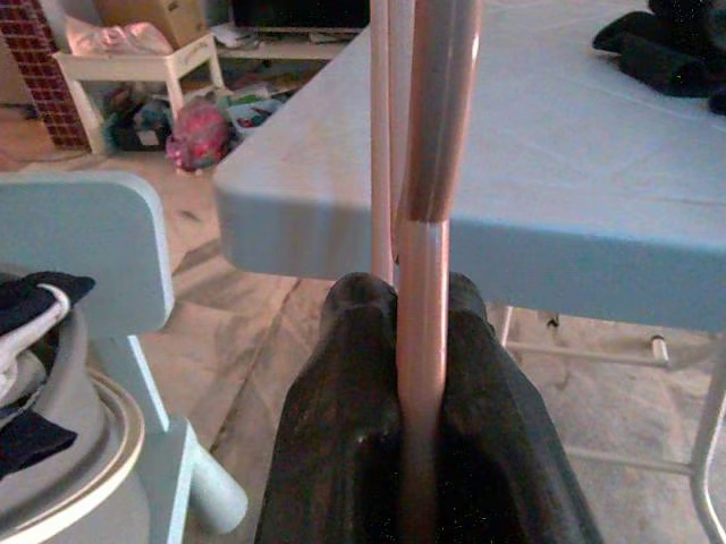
[request] Please estimate how far the pink shaft at <425, 285> lies from the point at <331, 73>.
Options: 22.3 in | 12.7 in | 39.1 in
[reply] 12.7 in
[request] So how far away from us is the point at <656, 50> in this picture?
Options: 6.0 in | 12.9 in
[reply] 12.9 in
[request] How far is the point at <134, 188> from me, looking through this camera?
Options: 24.9 in | 17.0 in
[reply] 17.0 in
[request] Tell me the distance from the viewpoint to the pink shaft at <425, 285>.
Options: 2.5 in | 3.8 in
[reply] 2.5 in
[request] Where along the depth axis is the point at <609, 135>, counting from the camera?
Options: 10.0 in | 19.0 in
[reply] 10.0 in
[request] Range to the point at <657, 141>?
Options: 19.3 in | 9.8 in
[reply] 9.8 in
[request] Need depth of the point at <693, 224> from the camera.
Options: 11.9 in | 7.3 in | 2.7 in | 4.5 in
[reply] 7.3 in
[request] Please tell me the depth of the point at <331, 73> as seen from the camera.
Options: 13.6 in | 6.4 in
[reply] 13.6 in
